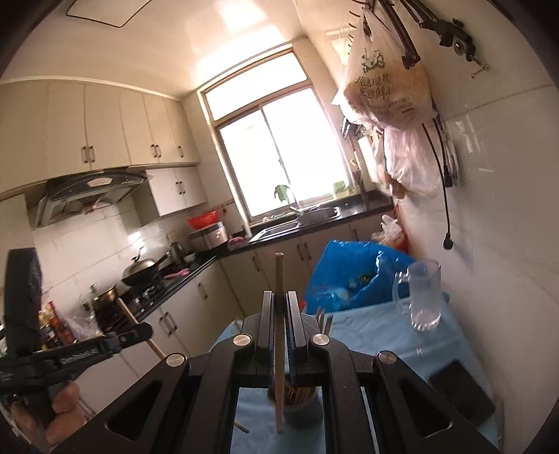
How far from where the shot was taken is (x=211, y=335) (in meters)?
1.448

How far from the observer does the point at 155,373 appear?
0.180ft

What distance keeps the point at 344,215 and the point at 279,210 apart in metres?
0.882

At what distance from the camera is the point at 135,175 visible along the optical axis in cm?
120.8

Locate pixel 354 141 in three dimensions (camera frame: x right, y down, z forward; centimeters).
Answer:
(63.6, -81.5, 152.1)

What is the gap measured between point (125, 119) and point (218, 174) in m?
1.144

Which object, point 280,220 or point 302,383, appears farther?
point 280,220

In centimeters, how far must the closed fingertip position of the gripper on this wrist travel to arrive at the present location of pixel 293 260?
148.0

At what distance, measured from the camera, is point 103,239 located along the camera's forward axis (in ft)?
4.198

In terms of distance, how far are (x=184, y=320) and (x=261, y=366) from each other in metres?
1.410

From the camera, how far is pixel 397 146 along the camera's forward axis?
1.731 ft

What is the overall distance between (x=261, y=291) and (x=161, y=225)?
1172 mm

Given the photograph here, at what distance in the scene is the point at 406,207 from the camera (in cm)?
97.3

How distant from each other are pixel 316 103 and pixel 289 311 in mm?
2162

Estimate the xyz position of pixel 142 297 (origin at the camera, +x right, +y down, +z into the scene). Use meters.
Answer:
(-0.856, 0.354, 1.157)

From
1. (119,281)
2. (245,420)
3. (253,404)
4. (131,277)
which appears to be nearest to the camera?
(245,420)

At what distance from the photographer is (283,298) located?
0.116m

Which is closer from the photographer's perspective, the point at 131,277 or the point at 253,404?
the point at 253,404

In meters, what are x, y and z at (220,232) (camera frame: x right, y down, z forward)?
(-0.469, -0.083, 1.785)

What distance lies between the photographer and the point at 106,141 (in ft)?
3.404

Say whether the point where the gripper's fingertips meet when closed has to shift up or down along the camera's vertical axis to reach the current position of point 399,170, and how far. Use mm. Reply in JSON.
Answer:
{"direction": "up", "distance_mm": 256}

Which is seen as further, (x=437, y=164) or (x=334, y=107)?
(x=334, y=107)

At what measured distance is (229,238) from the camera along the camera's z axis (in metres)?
2.219

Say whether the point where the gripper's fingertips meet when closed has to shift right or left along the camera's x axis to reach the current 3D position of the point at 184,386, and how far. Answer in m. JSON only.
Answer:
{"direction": "left", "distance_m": 0.033}

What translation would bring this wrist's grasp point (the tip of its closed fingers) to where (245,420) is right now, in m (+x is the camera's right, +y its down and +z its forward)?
(-0.064, 0.331, 0.195)

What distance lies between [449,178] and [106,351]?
2.321ft

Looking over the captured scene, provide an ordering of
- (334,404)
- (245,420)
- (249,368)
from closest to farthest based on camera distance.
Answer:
1. (334,404)
2. (249,368)
3. (245,420)
